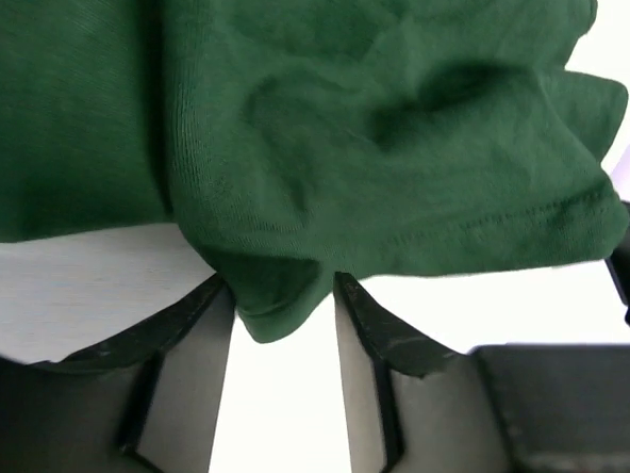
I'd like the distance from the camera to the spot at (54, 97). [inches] About 3.2 in.
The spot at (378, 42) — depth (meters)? It's about 0.131 m away.
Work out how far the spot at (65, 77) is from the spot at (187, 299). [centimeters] I get 6.0 cm.
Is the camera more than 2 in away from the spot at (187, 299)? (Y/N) Y
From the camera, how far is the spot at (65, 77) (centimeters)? About 8.1 cm.
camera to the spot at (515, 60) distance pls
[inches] I'd say 6.8 in.
